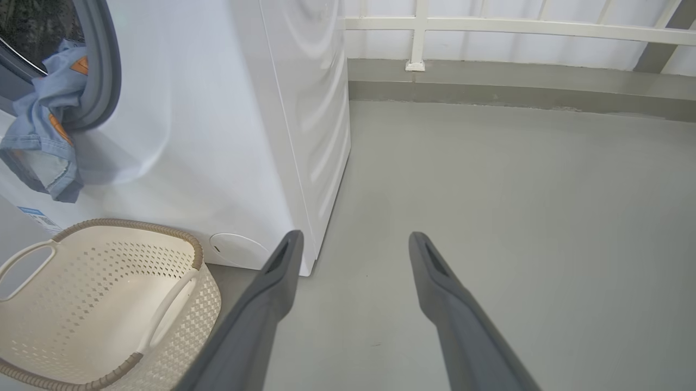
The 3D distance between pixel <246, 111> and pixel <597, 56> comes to 44.1 inches.
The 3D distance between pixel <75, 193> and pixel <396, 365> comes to 17.8 inches.
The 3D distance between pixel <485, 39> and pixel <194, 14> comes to 36.1 inches.
